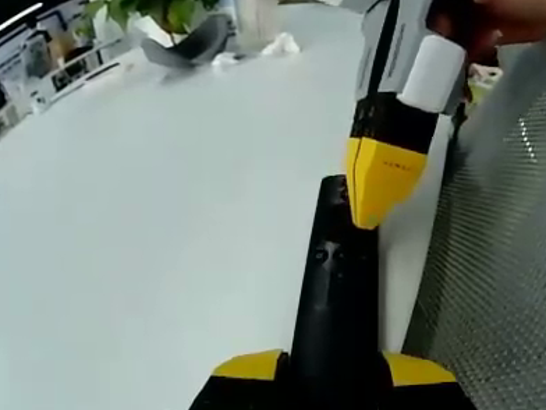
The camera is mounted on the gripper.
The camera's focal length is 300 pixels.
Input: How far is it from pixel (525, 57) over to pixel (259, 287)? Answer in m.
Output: Around 0.231 m, point to point.
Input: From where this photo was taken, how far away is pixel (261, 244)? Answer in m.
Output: It's 0.182 m away.
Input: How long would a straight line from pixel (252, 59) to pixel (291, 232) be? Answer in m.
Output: They're about 0.407 m apart.
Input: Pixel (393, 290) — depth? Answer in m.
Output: Depth: 0.141 m.
